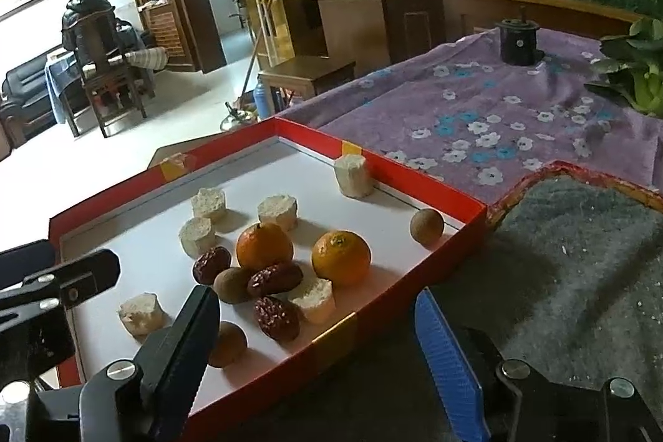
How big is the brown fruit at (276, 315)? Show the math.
True size ~ 2.4 cm
Opposite edges: (274, 297), (280, 341)
Apparent size = sqrt((280 - 274)**2 + (341 - 297)**2) = 44 px
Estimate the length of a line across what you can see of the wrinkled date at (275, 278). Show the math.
True size ~ 3.2 cm
Opposite edges: (247, 286), (302, 272)
Apparent size = sqrt((302 - 247)**2 + (286 - 272)**2) = 57 px
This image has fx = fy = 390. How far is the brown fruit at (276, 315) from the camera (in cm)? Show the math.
Depth = focal length * true size / apparent size = 390 * 2.4 / 44 = 21.3 cm
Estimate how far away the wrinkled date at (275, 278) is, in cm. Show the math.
Depth = focal length * true size / apparent size = 390 * 3.2 / 57 = 21.9 cm
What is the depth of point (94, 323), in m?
0.220
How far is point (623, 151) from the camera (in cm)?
28.8
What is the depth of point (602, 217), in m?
0.226
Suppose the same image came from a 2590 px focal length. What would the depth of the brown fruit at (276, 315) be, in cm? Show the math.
Depth = focal length * true size / apparent size = 2590 * 2.4 / 44 = 141.3 cm
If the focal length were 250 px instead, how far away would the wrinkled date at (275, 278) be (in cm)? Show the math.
Depth = focal length * true size / apparent size = 250 * 3.2 / 57 = 14.0 cm
